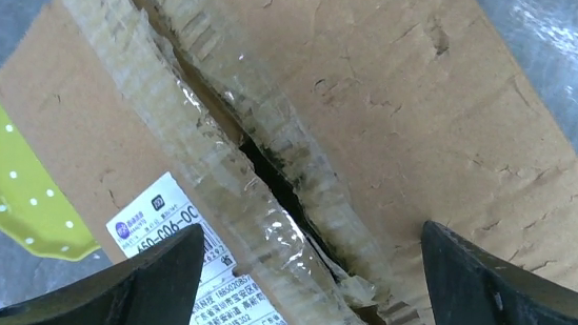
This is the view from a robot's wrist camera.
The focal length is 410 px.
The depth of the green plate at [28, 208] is 433 millimeters.
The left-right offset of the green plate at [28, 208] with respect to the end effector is 303 millimeters left.
